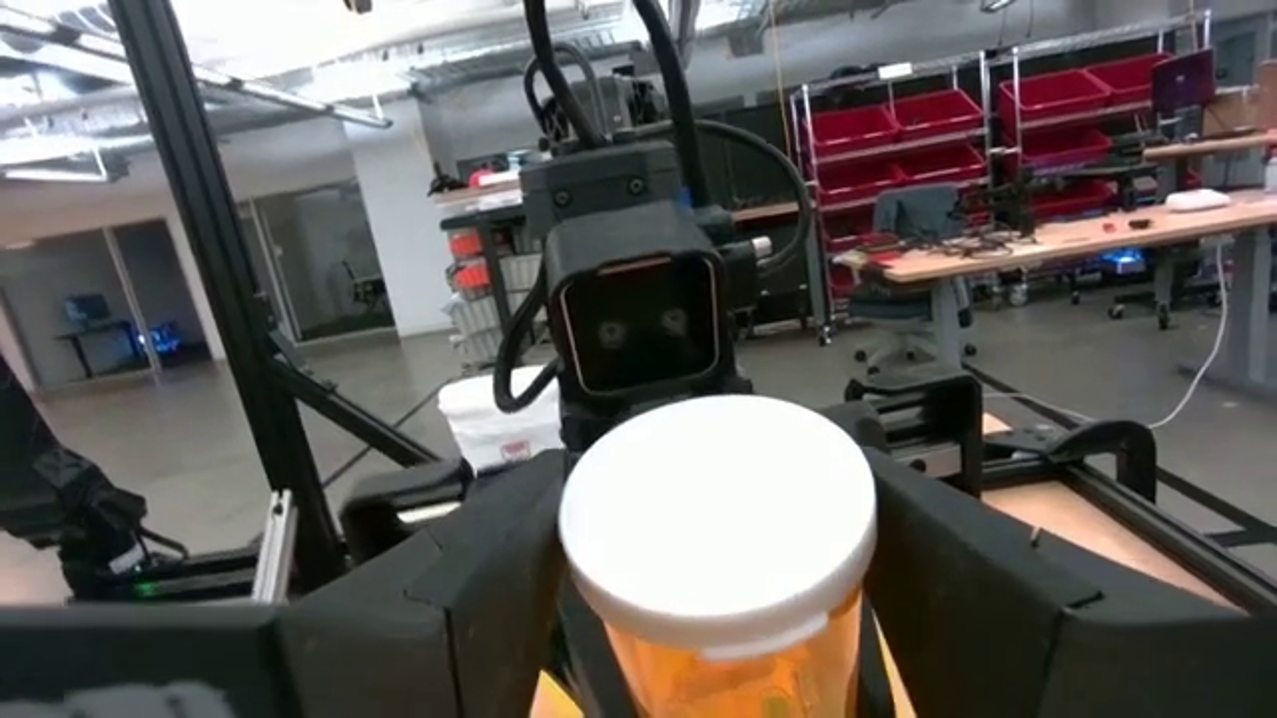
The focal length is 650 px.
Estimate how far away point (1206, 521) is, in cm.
186.6
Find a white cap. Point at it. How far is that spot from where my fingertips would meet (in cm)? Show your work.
Where the fingertips would meet: at (705, 469), depth ≈ 10.9 cm
White cap: at (715, 511), depth ≈ 8.7 cm
Forward = object depth - fingertip depth = 8.7 - 10.9 = -2.2 cm
Right of the fingertips ≈ -0.1 cm
Down from the fingertips ≈ 0.2 cm
Distance = √(forward² + right² + down²) = √((-2.2)² + (-0.1)² + 0.2²) = 2.2 cm
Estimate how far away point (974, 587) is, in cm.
7.0
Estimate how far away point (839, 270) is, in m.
3.935
